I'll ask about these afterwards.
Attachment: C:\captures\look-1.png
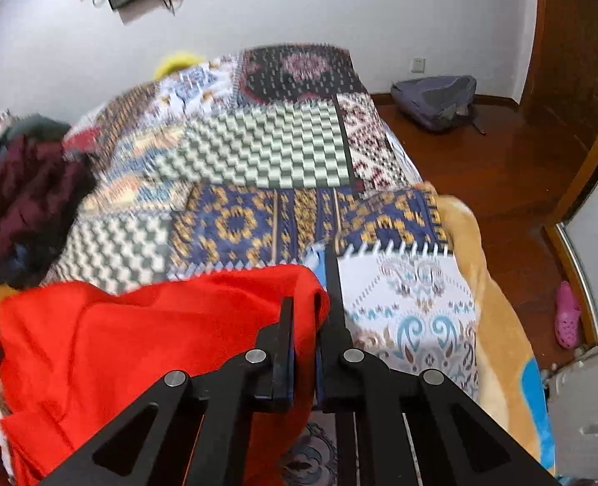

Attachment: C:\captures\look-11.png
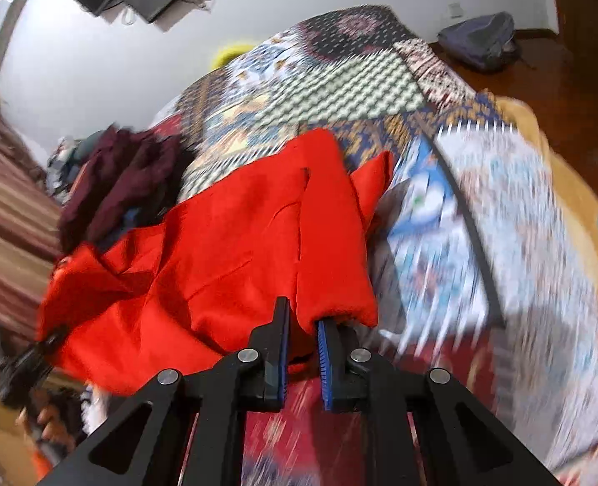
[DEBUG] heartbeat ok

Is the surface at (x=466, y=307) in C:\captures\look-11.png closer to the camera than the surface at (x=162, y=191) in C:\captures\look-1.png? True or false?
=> true
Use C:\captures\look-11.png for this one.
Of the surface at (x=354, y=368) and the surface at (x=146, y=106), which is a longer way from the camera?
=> the surface at (x=146, y=106)
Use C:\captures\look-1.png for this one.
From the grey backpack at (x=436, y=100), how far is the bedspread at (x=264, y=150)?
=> approx. 104.2 cm
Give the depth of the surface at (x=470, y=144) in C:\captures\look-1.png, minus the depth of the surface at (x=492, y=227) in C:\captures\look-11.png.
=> 89.3 cm
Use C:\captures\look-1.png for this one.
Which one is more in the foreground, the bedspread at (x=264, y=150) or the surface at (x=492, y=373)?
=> the surface at (x=492, y=373)
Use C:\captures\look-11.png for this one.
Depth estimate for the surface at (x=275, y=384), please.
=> approx. 6.7 cm
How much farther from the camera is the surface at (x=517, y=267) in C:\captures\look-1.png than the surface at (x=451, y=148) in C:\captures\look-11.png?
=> 51.8 cm
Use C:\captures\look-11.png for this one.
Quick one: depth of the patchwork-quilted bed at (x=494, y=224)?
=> approx. 12.1 cm
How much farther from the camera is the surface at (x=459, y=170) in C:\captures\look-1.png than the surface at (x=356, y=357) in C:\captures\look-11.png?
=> 86.7 cm
